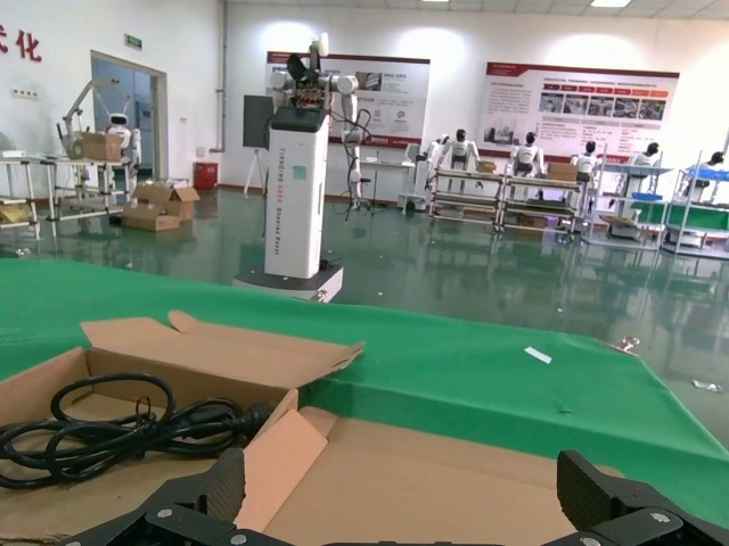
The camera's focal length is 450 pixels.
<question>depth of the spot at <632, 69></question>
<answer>It's roughly 5.77 meters from the lens.</answer>
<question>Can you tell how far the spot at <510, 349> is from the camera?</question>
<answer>The spot at <510, 349> sits about 0.67 meters away.</answer>
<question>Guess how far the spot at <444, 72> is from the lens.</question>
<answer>Maybe 6.19 meters.</answer>
